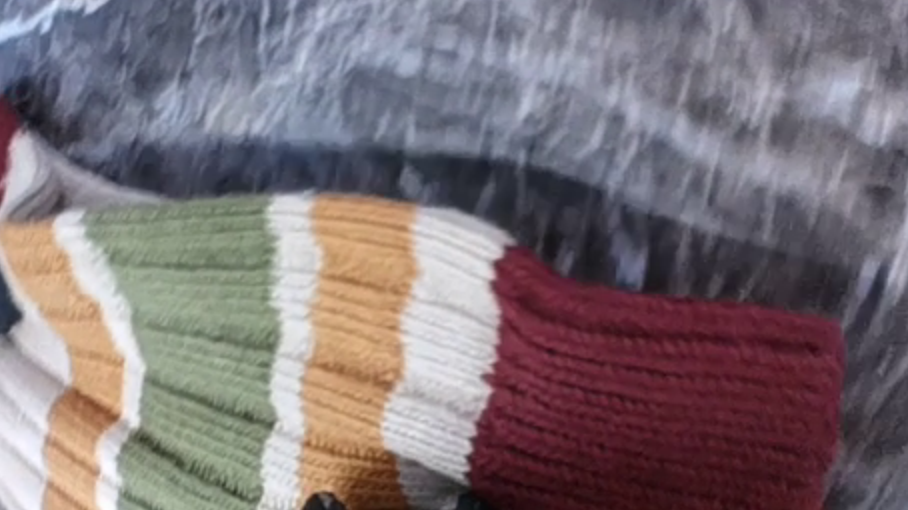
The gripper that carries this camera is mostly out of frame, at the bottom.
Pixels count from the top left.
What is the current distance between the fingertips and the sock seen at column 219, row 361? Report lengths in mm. 38
